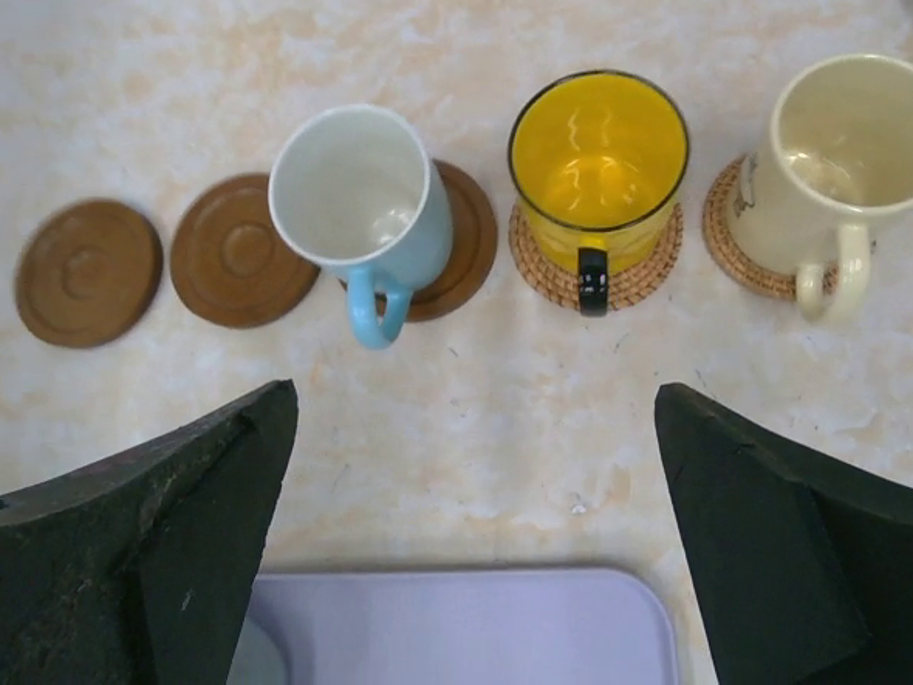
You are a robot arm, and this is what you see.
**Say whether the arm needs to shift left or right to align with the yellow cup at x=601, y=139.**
I'd say right.

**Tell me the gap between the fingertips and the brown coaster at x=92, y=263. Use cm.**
The brown coaster at x=92, y=263 is 39.9 cm away.

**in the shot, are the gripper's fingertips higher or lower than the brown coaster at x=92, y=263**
The gripper's fingertips are lower in the shot.

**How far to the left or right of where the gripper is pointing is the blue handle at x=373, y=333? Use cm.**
5.2 cm to the left, more or less.

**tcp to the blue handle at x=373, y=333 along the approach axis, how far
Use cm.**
The blue handle at x=373, y=333: 9.9 cm.

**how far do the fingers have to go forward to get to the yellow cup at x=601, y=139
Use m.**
0.225 m or so.

